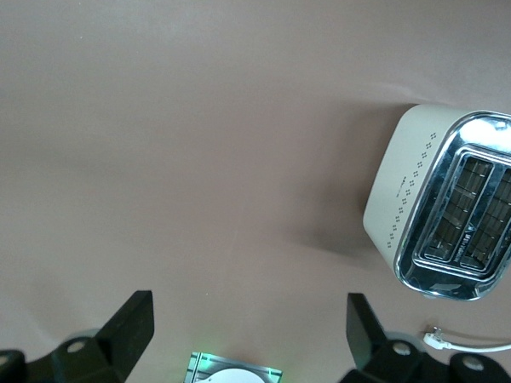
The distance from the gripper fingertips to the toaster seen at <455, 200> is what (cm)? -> 36.1 centimeters away.
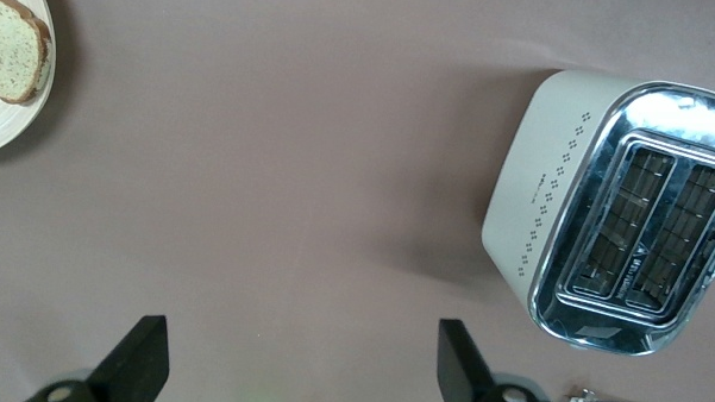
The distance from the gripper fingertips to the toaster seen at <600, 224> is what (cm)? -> 33.3 centimeters away.
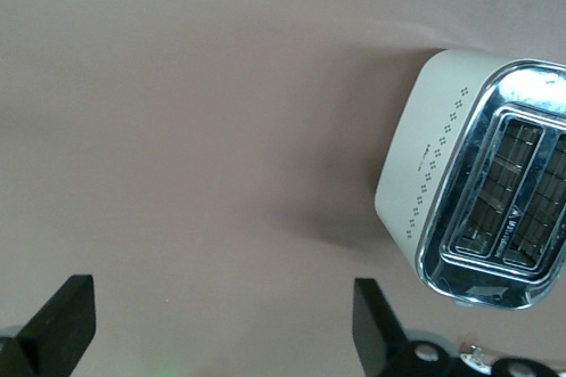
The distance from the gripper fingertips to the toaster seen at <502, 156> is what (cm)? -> 37.9 centimeters away.
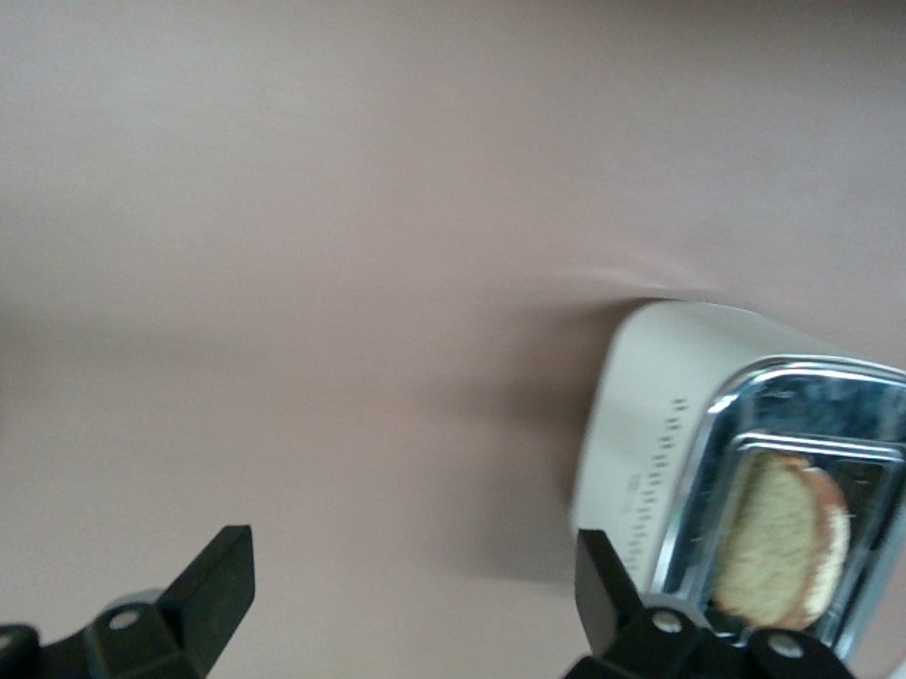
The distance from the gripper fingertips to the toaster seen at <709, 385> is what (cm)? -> 22.7 centimeters away.
